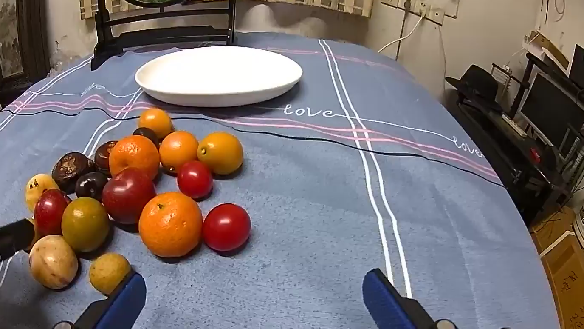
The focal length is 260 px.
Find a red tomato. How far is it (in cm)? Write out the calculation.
Position in the image: (227, 226)
Opposite edges: (202, 227), (250, 227)
Size in pixels = 250 - 202 = 48 px
Real size ≈ 3.0 cm
Distance = focal length * real size / size in pixels = 260 * 3.0 / 48 = 16.2 cm
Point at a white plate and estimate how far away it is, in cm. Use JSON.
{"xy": [203, 76], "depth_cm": 39.3}
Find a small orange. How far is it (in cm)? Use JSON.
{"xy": [153, 118], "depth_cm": 25.5}
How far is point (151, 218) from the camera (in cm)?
15.5
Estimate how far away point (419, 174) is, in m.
0.24
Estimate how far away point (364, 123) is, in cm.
30.0
